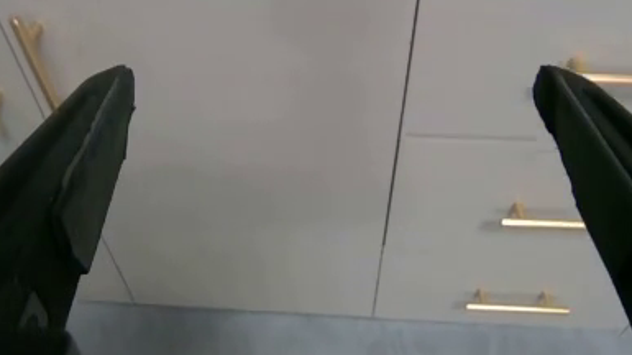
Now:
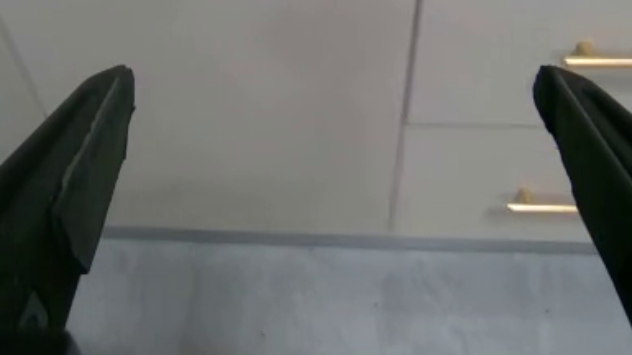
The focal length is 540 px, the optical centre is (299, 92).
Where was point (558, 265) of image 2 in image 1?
[515, 336]
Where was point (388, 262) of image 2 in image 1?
[373, 330]
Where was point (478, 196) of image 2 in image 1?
[446, 287]
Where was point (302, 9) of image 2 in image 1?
[307, 172]
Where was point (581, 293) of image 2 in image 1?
out of view
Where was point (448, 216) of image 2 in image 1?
[423, 299]
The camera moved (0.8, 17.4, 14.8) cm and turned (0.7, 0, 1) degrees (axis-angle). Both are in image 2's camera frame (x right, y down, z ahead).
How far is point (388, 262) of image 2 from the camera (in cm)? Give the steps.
Match in image 1: (373, 330)
Lens distortion: small
Corrected for the turn = (373, 330) rotated by (-0.7, 0, -1) degrees = (378, 337)
Disparity in y = 337 - 262 = 75 px
Pixels from centre = 337 - 92 = 245 px
Depth = (focal length * move down - pixels from centre * move ahead) / disparity = (540 * 17.4 - 245 * 14.8) / 75 = (9396 - 3626) / 75 = 5770 / 75 = 76.9 cm
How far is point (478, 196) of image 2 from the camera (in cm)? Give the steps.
Match in image 1: (446, 287)
Lens distortion: small
Corrected for the turn = (446, 287) rotated by (-0.7, 0, -1) degrees = (450, 292)
Disparity in y = 292 - 196 = 96 px
Pixels from centre = 292 - 92 = 200 px
Depth = (focal length * move down - pixels from centre * move ahead) / disparity = (540 * 17.4 - 200 * 14.8) / 96 = (9396 - 2960) / 96 = 6436 / 96 = 67.0 cm
